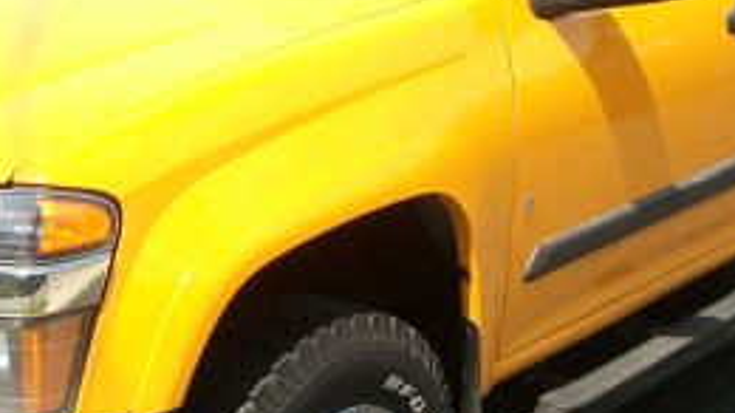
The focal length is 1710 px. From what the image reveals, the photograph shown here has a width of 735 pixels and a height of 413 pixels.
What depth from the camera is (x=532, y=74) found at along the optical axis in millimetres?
3586

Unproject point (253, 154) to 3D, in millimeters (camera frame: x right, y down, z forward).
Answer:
(-200, -91, 2977)

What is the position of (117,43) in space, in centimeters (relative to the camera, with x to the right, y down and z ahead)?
(-46, -30, 315)

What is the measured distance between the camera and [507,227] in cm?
357

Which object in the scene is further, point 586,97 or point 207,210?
point 586,97

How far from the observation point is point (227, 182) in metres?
2.92

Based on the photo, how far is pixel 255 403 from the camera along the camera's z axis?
3008 millimetres

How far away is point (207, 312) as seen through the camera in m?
2.82

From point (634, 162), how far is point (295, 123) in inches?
45.3

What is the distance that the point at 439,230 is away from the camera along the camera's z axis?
3459 millimetres

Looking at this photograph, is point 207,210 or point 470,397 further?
point 470,397

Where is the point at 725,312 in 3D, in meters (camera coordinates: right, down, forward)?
(0.93, 0.28, 4.48)

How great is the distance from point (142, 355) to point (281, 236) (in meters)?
0.35

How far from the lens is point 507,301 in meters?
3.64

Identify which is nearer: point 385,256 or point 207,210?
point 207,210

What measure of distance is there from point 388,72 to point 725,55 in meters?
1.29

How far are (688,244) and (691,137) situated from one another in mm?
302

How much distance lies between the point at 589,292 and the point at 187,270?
4.60 feet

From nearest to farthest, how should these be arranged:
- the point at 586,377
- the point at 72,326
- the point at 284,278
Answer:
the point at 72,326, the point at 284,278, the point at 586,377

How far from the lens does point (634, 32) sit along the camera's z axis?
390 cm

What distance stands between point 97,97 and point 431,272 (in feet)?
3.13

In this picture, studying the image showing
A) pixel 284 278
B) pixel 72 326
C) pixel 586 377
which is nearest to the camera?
pixel 72 326

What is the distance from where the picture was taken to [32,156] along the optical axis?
2.71m
